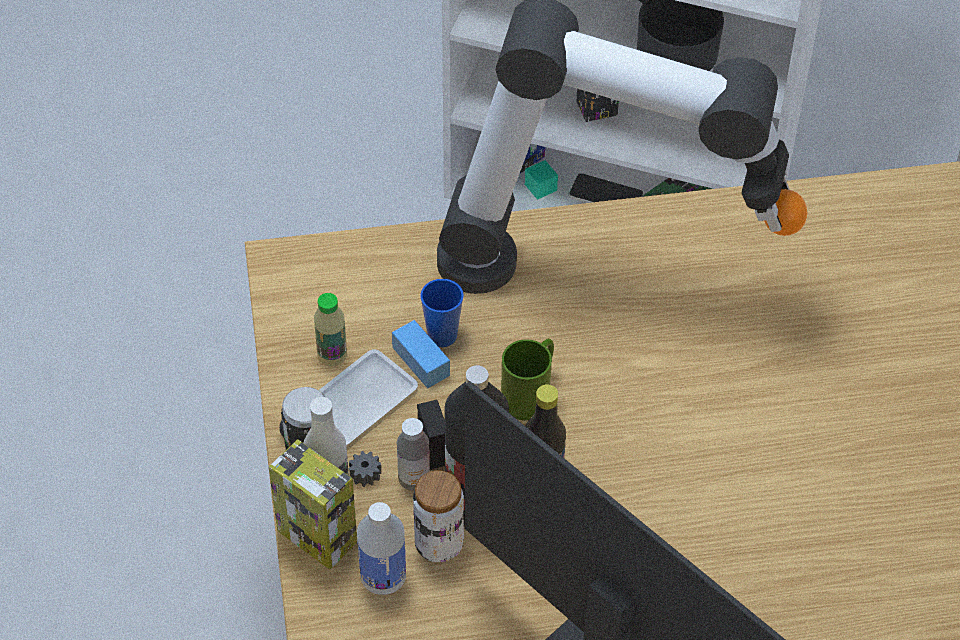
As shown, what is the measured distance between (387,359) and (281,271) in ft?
0.83

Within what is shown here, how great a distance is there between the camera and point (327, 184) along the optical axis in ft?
14.53

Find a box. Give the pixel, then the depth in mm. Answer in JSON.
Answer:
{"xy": [433, 431], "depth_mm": 2825}

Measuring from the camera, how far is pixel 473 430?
98.40 inches

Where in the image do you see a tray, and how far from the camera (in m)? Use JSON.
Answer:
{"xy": [367, 394], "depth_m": 2.964}

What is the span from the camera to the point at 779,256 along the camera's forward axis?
3.14 metres

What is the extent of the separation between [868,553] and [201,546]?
4.982ft

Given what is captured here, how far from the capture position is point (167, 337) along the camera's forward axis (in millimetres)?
4157

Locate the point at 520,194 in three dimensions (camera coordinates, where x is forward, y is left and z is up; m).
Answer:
(4.393, -0.091, 0.282)

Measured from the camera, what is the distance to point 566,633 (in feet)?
8.88

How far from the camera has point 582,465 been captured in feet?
9.48

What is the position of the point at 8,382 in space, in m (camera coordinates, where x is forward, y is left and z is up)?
(4.081, 0.983, -0.130)

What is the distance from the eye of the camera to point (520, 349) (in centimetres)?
291.6

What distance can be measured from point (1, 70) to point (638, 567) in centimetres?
277.5

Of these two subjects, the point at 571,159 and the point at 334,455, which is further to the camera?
the point at 571,159

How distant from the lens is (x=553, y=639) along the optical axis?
2.70m

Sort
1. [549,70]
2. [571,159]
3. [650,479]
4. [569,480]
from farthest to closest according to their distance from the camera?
[571,159] > [650,479] > [549,70] > [569,480]

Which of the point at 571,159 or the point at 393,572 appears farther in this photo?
the point at 571,159

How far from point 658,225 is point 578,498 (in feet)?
2.92
